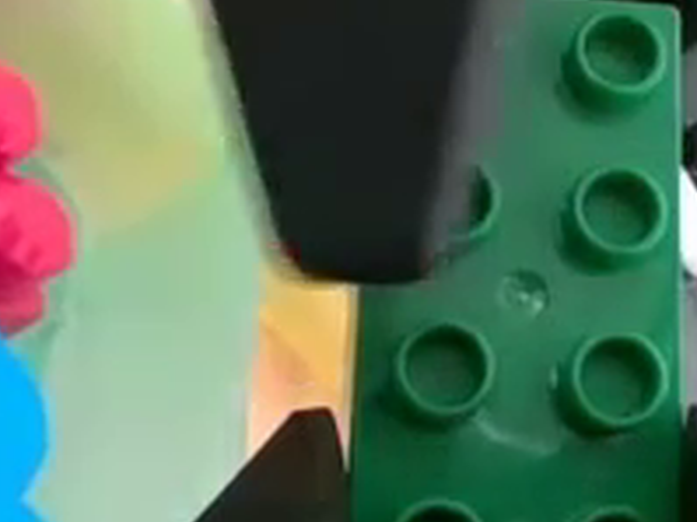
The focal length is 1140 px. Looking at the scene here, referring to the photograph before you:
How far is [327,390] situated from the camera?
1.339ft

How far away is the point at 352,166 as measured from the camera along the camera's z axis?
0.076m

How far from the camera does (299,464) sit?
0.092 metres

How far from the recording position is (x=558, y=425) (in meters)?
0.100

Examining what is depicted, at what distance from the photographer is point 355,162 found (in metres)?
0.076

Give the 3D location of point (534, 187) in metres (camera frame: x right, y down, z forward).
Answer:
(0.017, -0.007, 0.106)

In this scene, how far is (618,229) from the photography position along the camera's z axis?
4.11 inches

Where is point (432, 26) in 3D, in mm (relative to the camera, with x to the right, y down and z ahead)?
(6, -16, 76)

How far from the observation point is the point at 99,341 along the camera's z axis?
30.1cm

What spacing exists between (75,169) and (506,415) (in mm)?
255

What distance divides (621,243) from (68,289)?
237 millimetres

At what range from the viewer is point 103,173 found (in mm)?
334

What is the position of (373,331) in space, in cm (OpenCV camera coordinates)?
(0.2, 0.6, 10.3)

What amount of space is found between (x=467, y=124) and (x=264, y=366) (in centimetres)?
31.1

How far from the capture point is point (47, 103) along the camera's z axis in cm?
32.3
